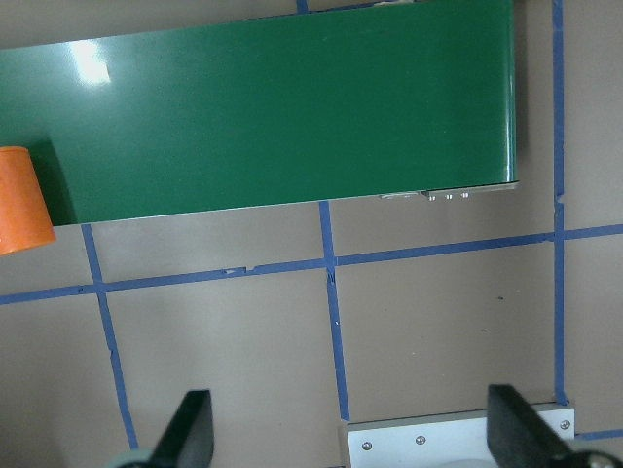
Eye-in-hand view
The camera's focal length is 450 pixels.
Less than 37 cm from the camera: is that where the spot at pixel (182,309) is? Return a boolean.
False
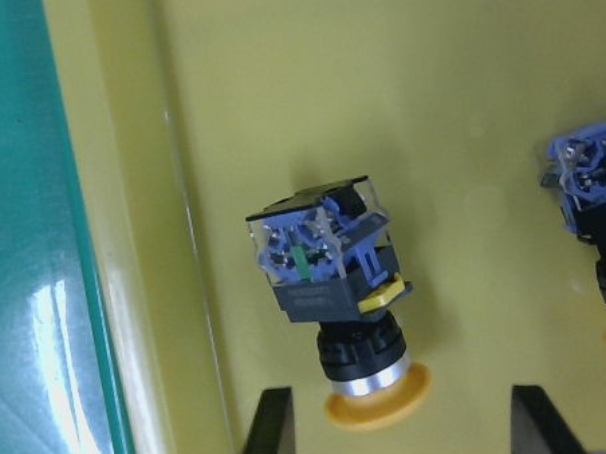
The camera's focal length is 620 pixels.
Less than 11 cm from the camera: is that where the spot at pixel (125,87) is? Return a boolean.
False
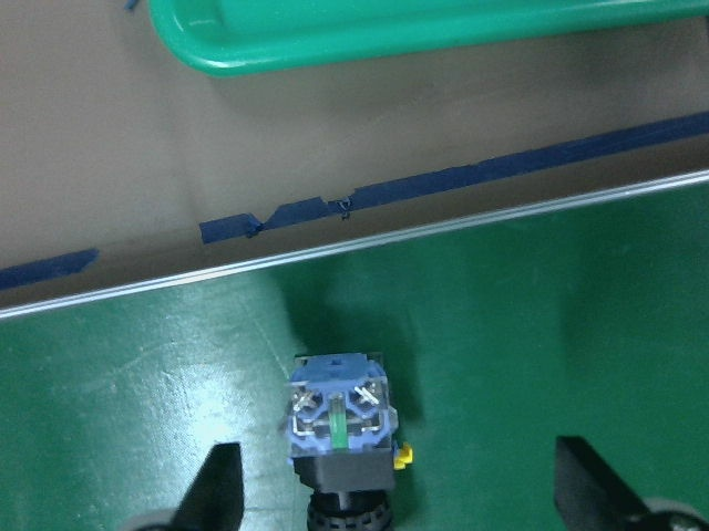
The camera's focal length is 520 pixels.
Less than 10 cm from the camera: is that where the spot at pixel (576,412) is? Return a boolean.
False
